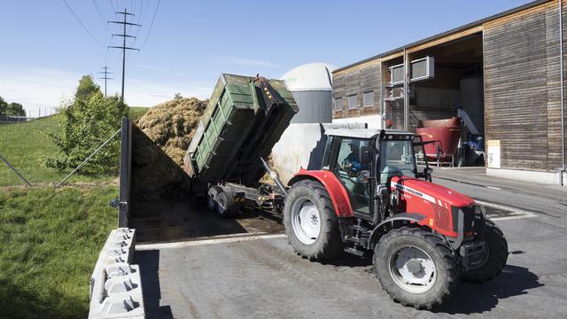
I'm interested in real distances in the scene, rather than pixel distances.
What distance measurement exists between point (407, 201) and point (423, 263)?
91 centimetres

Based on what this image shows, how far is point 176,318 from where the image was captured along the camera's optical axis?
15.0 feet

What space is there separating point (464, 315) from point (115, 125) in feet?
44.7

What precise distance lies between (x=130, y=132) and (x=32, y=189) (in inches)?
106

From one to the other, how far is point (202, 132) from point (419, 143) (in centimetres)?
603

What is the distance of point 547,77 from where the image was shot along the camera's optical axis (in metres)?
16.8

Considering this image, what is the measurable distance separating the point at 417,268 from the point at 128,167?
7.15 metres

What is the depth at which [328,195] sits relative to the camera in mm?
6305

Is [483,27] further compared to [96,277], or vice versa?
[483,27]

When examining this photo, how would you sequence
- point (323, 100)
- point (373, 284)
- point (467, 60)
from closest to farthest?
point (373, 284) < point (467, 60) < point (323, 100)

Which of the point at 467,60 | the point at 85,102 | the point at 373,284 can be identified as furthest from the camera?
the point at 467,60

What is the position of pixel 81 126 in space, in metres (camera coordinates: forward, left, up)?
(13.36, 6.96, 1.15)

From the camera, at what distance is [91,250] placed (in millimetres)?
7172

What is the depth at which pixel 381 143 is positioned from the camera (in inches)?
229

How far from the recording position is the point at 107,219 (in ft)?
28.5

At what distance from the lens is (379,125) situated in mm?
27219

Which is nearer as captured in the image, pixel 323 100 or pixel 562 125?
pixel 562 125

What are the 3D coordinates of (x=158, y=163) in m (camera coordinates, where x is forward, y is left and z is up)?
(12.77, 4.14, -0.13)

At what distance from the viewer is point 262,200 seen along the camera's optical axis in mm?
9328

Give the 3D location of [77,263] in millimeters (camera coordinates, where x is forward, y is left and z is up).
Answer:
(6406, 3412, -1724)

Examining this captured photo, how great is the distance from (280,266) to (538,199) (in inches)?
432

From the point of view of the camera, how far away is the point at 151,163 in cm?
1264

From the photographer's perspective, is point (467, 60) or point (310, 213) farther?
point (467, 60)
